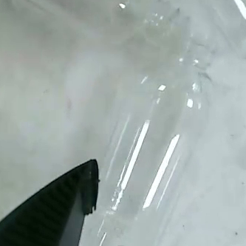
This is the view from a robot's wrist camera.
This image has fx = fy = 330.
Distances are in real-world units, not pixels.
The segment joining the point at (225, 66) and the point at (107, 79) has a length of 6.3 centimetres.
distance from the point at (200, 153) to the point at (40, 50) is roughly 10.3 centimetres
Comparing the point at (225, 66) and the point at (69, 213), the more distant object is the point at (225, 66).
Relative to the camera, the point at (107, 79) sits at a depth of 17.4 centimetres.
The point at (40, 50) lies at roughly 16.9 centimetres from the camera.
